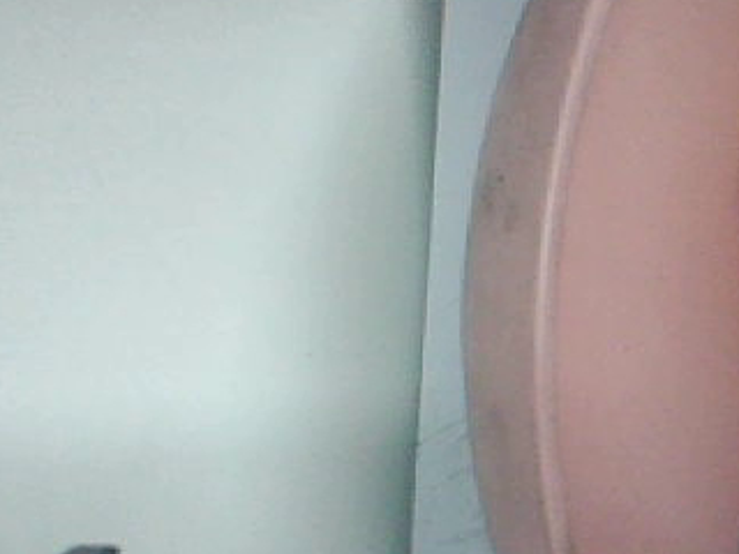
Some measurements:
From the camera's point of view, is the surface at (666, 10) more than 8.5 centimeters away? True or false?
=> true
Order the surface at (391, 236) and the surface at (63, 407) by distance to the camera: which is closest? Reply in plain English.
=> Between the surface at (63, 407) and the surface at (391, 236), the nearer to the camera turns out to be the surface at (63, 407).
What's the camera's distance to the surface at (721, 407)? Reply in plain English.
=> The distance from the camera to the surface at (721, 407) is 21.3 centimeters.
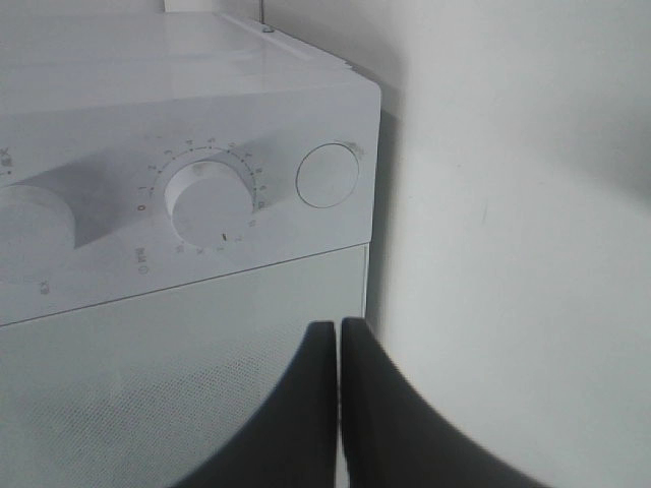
From the camera's point of view, is the surface at (145, 168) more than 10 centimeters away? True or false?
=> true
Order the surface at (641, 442) and the surface at (89, 368) by distance to the camera: which is closest? Reply in plain English.
=> Between the surface at (89, 368) and the surface at (641, 442), the nearer to the camera turns out to be the surface at (641, 442).
What's the camera's distance to the surface at (630, 122)? Reply in plain English.
=> The distance from the camera to the surface at (630, 122) is 15.4 centimeters.
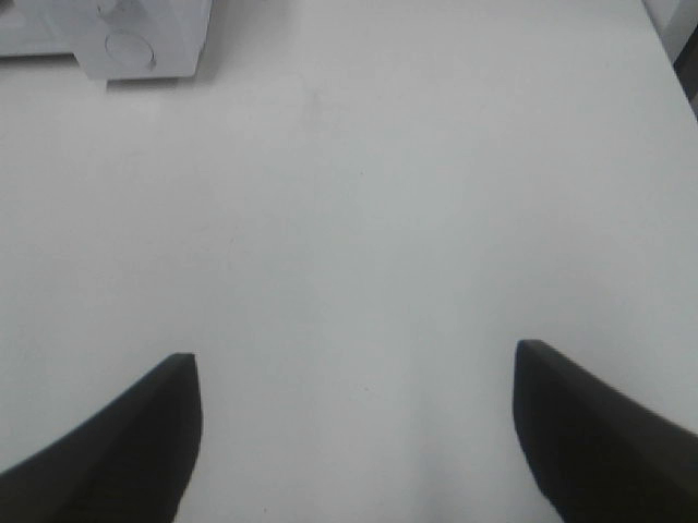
From the camera's point of view, is the surface at (191, 268) more than 79 centimeters away? True or false?
=> false
Order the surface at (331, 321) and the surface at (148, 205) by distance to the camera: which is closest? Reply in plain English.
=> Between the surface at (148, 205) and the surface at (331, 321), the nearer to the camera turns out to be the surface at (331, 321).
What's the camera's distance to the surface at (598, 423)? Reply in plain English.
=> The distance from the camera to the surface at (598, 423) is 8.6 centimeters.
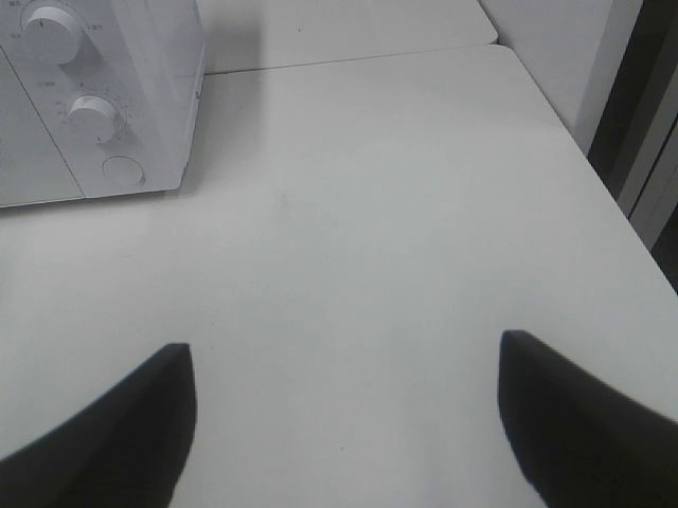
From the camera's point of view, is the surface at (517, 138) more than 80 centimeters away? True or false?
=> false
Order the surface at (338, 179) and the surface at (335, 369) by distance to the camera: which is closest? Reply in plain English.
=> Between the surface at (335, 369) and the surface at (338, 179), the nearer to the camera turns out to be the surface at (335, 369).
What's the camera's distance to the surface at (366, 307)? Reply in plain English.
=> The distance from the camera to the surface at (366, 307) is 42.8 centimeters.
